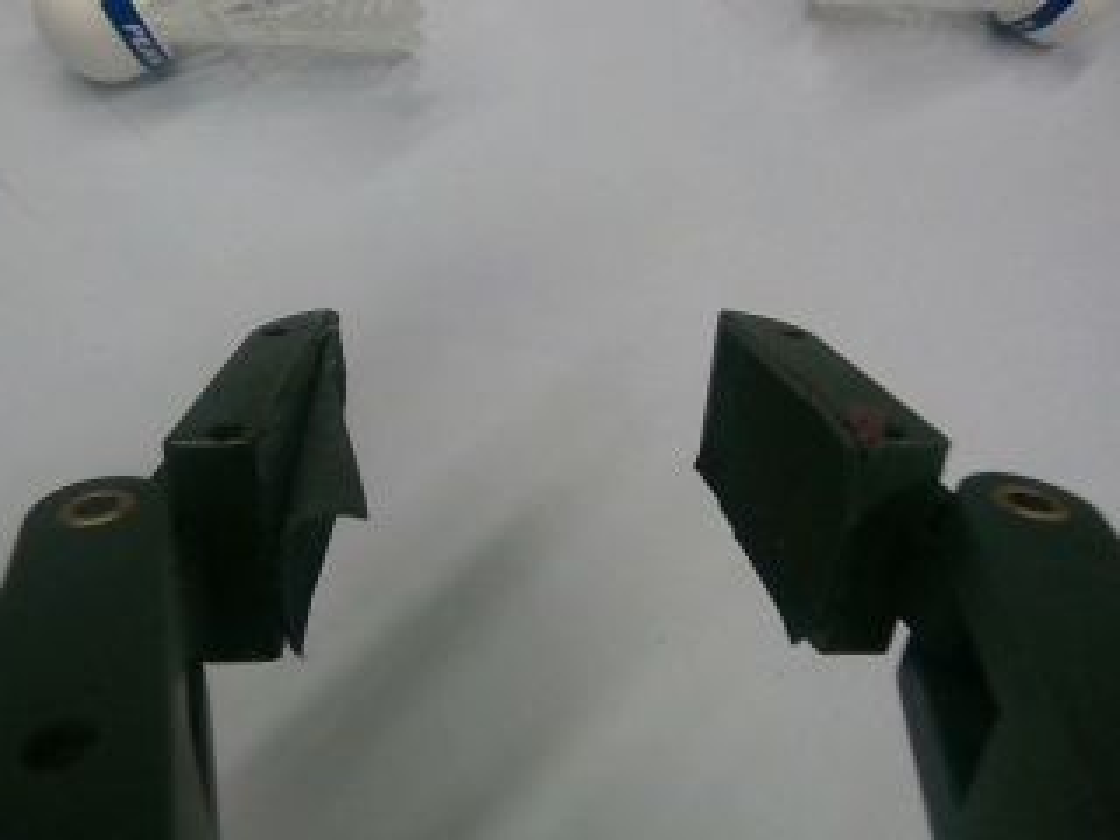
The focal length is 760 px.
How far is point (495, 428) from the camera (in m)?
0.16
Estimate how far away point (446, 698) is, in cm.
13.6
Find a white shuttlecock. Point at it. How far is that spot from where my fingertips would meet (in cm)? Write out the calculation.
Where the fingertips would meet: pixel (524, 388), depth ≈ 10.8 cm
White shuttlecock: pixel (117, 40), depth ≈ 16.2 cm
Forward = object depth - fingertip depth = 16.2 - 10.8 = 5.4 cm
Right of the fingertips ≈ -8.5 cm
Down from the fingertips ≈ -7.7 cm
Straight-line distance = sqrt(forward^2 + right^2 + down^2) = sqrt(5.4^2 + (-8.5)^2 + (-7.7)^2) = 12.7 cm
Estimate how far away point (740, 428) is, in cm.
10.1
